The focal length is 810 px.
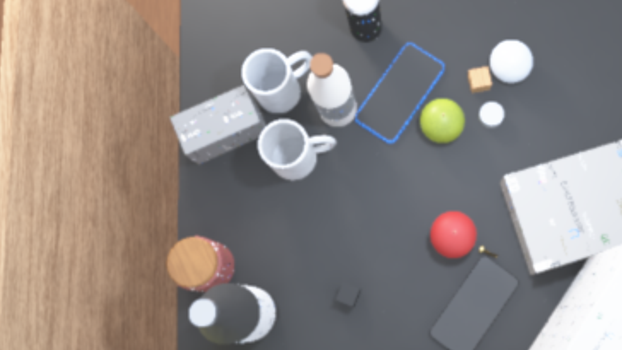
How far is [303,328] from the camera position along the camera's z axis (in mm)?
1243

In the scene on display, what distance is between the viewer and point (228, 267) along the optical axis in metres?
1.227

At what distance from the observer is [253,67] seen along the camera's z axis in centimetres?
124.4

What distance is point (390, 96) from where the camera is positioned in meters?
1.280

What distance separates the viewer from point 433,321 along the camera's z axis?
4.001 ft

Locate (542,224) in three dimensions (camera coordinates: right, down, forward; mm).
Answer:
(340, 74, 1163)

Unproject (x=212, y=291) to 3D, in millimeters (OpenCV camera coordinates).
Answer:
(-121, 145, 1066)

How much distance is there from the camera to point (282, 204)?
1280 millimetres

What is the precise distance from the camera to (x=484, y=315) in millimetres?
1203

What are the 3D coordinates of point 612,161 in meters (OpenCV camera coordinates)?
(0.451, -0.019, 1.165)

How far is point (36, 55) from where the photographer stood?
3.895ft

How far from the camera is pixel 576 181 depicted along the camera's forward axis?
1.167m
